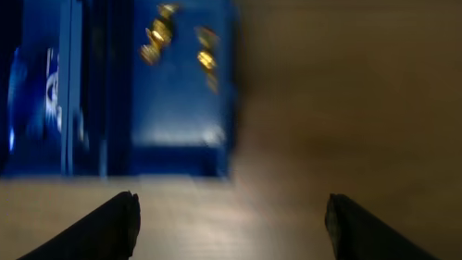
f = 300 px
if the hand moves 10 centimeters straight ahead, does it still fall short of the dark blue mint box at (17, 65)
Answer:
Yes
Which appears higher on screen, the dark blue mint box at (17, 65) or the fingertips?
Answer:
The dark blue mint box at (17, 65)
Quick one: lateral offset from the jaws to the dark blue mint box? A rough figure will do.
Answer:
Left 17 centimeters
